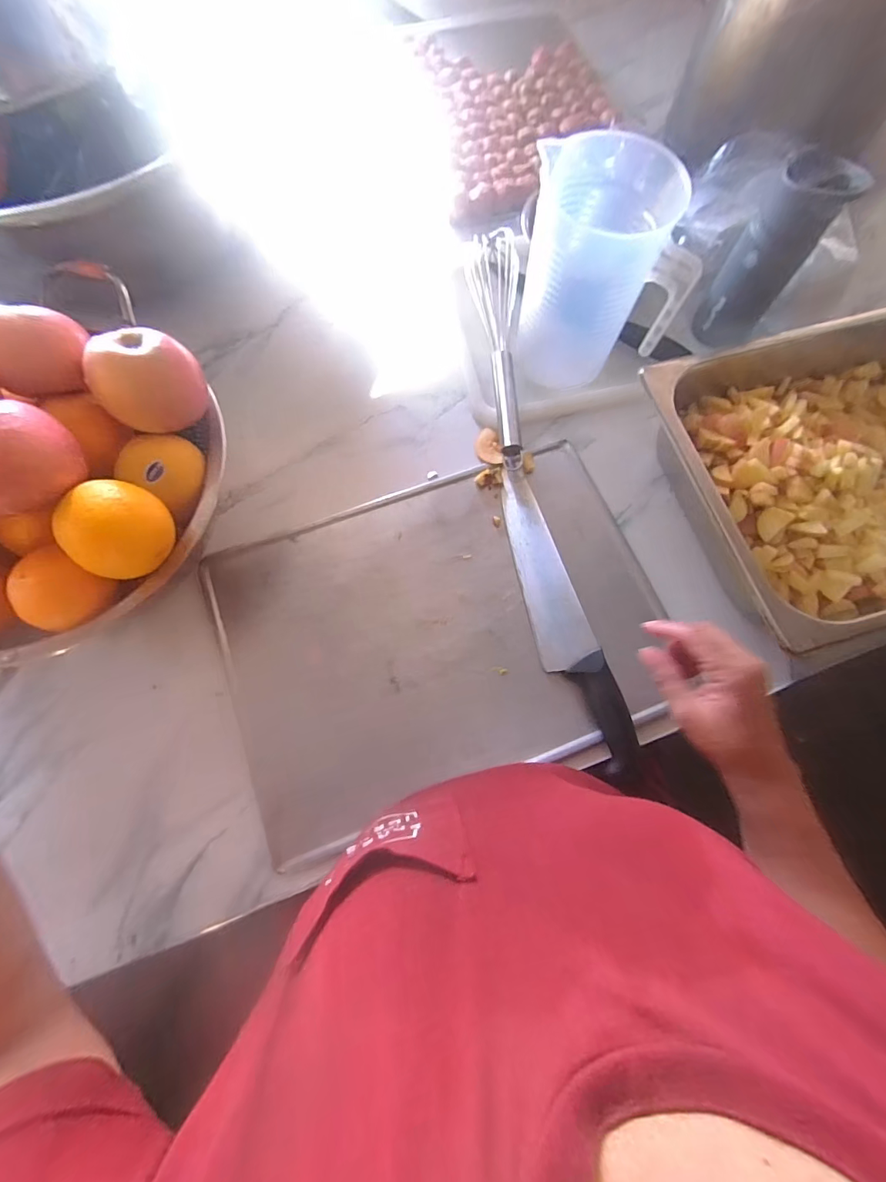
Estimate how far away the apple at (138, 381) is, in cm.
39.6
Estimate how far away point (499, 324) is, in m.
0.54
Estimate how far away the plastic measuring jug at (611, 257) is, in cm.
49.9
